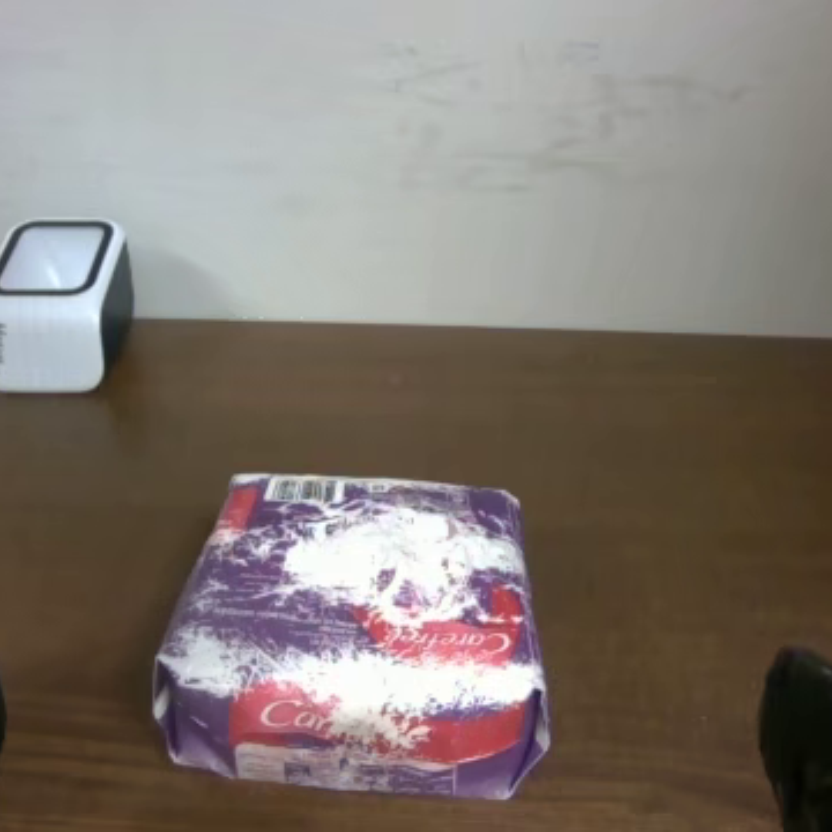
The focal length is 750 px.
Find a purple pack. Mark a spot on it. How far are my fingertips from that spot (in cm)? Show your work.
Where the fingertips would meet: pixel (368, 688), depth ≈ 9.5 cm
Purple pack: pixel (347, 673), depth ≈ 24.0 cm
Forward = object depth - fingertip depth = 24.0 - 9.5 = 14.5 cm
Right of the fingertips ≈ -0.7 cm
Down from the fingertips ≈ 4.9 cm
Total distance = sqrt(forward^2 + right^2 + down^2) = sqrt(14.5^2 + (-0.7)^2 + 4.9^2) = 15.3 cm
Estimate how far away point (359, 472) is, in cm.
44.0
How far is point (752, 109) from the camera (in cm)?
53.5
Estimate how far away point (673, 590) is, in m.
0.36
